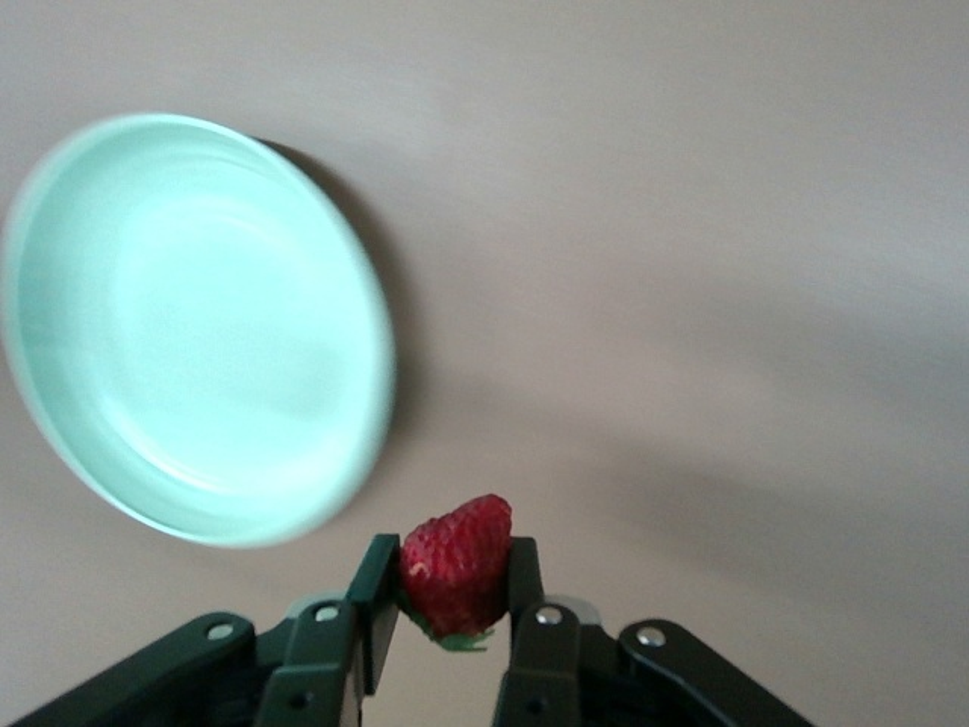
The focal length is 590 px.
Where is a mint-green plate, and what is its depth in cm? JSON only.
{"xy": [197, 324], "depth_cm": 28.7}
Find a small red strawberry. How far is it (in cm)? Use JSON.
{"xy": [456, 553], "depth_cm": 13.6}
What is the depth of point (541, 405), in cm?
26.1
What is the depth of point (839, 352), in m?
0.229
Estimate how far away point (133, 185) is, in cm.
27.2
